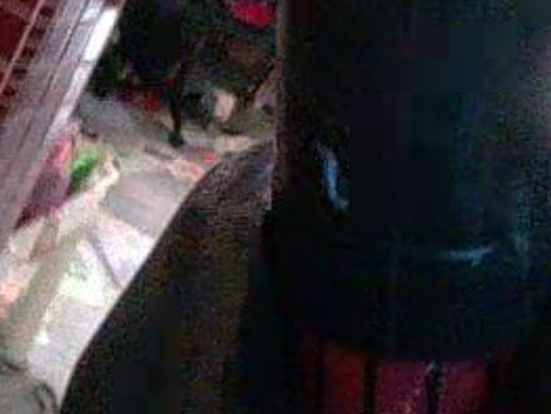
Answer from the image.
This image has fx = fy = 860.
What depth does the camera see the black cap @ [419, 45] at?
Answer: 57 millimetres
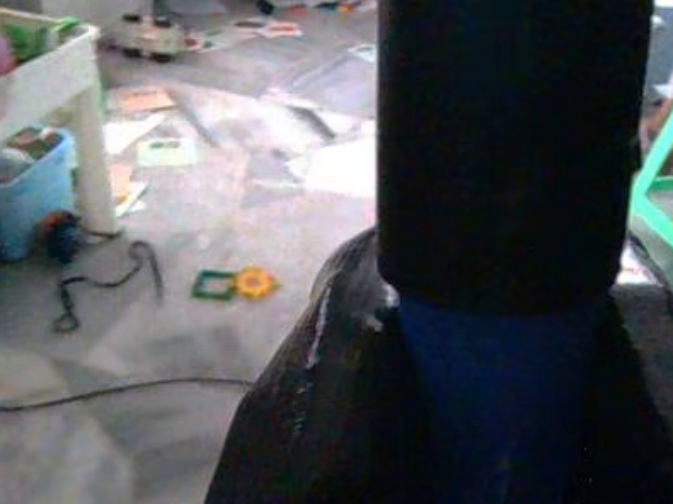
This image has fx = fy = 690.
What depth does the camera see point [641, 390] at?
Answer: 61 millimetres
